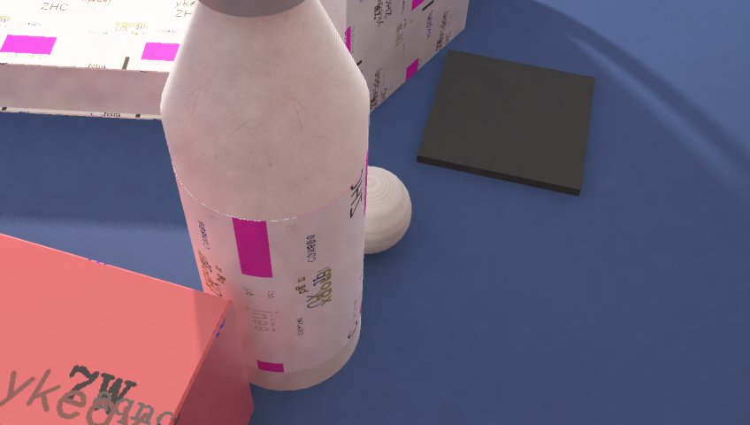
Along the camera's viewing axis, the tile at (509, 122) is 38 cm out.
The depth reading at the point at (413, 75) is 40 cm.
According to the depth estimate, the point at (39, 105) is 37 cm from the camera.
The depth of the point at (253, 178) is 20 cm.
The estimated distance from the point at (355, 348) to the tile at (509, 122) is 13 cm.
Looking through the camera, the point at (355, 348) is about 31 cm away.
